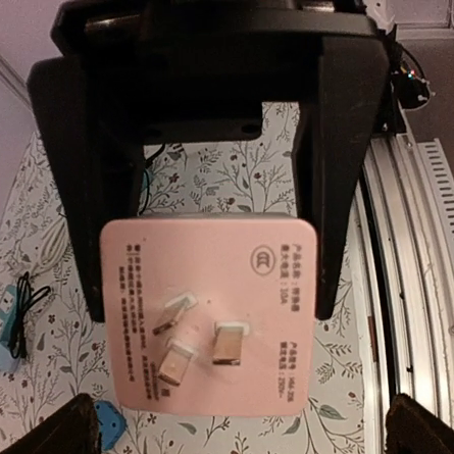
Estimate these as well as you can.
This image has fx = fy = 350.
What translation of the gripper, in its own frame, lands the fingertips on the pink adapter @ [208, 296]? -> 0.4 in to the left, 1.3 in up, 0.6 in forward
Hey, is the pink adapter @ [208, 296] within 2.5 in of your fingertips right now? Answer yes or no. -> yes
